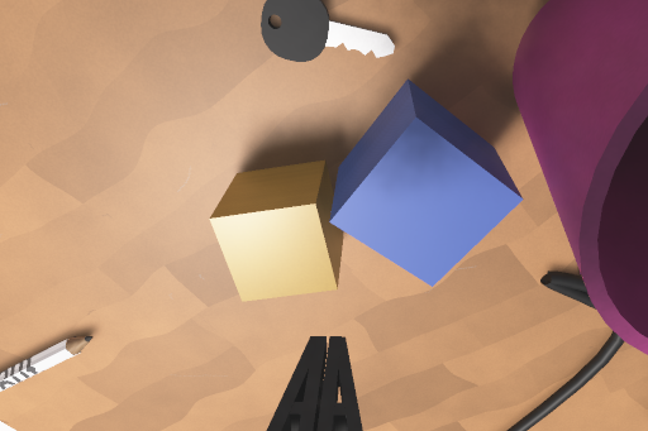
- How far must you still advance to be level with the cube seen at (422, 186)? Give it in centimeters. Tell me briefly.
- The approach-axis offset between the TCP and the cube seen at (422, 186) is 4.5 cm.
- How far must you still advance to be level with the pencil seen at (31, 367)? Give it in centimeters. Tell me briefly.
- The approach-axis offset between the TCP and the pencil seen at (31, 367) is 6.8 cm.
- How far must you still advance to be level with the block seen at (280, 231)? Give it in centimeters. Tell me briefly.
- The approach-axis offset between the TCP and the block seen at (280, 231) is 5.0 cm.
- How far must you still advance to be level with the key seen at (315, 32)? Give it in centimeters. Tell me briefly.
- The approach-axis offset between the TCP and the key seen at (315, 32) is 8.2 cm.
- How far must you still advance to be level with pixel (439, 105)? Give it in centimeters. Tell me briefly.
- The approach-axis offset between the TCP and pixel (439, 105) is 8.3 cm.
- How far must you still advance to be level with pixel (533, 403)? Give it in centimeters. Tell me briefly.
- The approach-axis offset between the TCP and pixel (533, 403) is 7.7 cm.
